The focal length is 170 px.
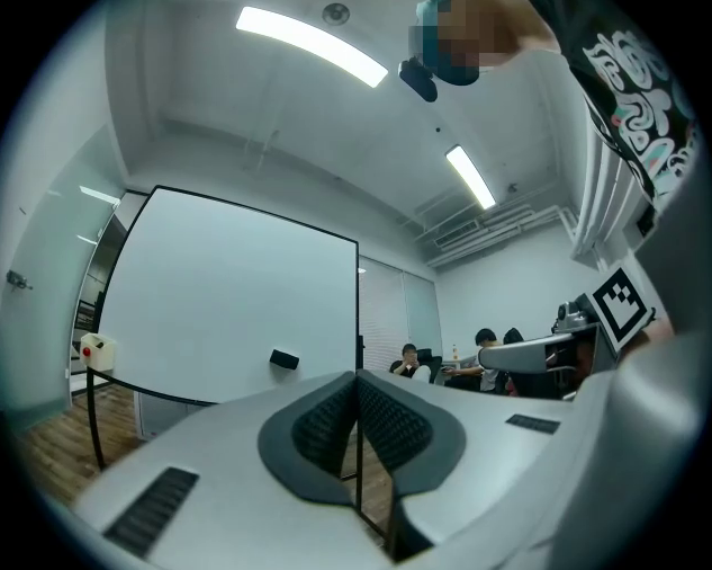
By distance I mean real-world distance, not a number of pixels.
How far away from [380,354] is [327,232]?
1.946 m

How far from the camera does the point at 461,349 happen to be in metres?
2.891

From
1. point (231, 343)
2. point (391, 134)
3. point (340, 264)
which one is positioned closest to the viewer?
point (231, 343)

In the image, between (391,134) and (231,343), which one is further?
(391,134)

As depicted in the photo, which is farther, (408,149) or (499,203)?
(499,203)

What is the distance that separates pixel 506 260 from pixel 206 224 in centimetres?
410.3

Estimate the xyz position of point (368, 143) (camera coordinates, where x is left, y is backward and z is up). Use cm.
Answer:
(-15.9, -180.2, 180.9)

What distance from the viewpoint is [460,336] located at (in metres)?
2.992

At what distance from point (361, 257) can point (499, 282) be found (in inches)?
104.99

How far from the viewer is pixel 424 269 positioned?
11.538 ft

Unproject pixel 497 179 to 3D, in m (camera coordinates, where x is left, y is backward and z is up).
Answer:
(-2.326, -2.039, 1.732)

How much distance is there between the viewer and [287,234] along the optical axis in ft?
2.578

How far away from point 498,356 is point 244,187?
7.966 ft

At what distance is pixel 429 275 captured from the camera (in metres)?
3.572

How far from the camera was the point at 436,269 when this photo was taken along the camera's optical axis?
3.791m

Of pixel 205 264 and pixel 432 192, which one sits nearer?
pixel 205 264

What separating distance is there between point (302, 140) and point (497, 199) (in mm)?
3393

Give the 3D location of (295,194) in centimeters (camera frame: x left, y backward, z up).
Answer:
(81.4, -205.2, 121.9)

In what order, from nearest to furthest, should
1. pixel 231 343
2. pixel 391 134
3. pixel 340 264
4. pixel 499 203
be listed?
pixel 231 343, pixel 340 264, pixel 391 134, pixel 499 203

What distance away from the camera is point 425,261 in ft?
11.962

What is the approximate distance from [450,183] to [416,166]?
26.91 inches

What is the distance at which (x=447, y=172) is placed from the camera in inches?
83.85

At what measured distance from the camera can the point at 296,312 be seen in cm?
70.4
